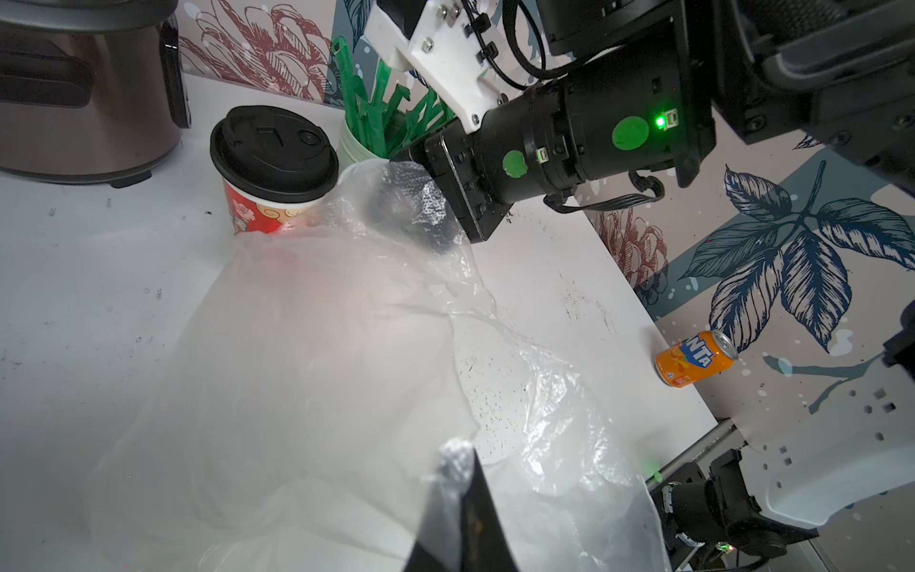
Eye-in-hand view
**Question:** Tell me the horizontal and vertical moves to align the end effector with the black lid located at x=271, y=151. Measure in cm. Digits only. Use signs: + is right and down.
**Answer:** (-13.3, -6.0)

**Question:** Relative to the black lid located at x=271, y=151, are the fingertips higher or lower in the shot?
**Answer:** lower

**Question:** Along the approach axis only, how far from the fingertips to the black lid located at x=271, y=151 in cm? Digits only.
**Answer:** 18.6

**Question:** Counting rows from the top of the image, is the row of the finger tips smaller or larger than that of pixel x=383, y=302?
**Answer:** larger

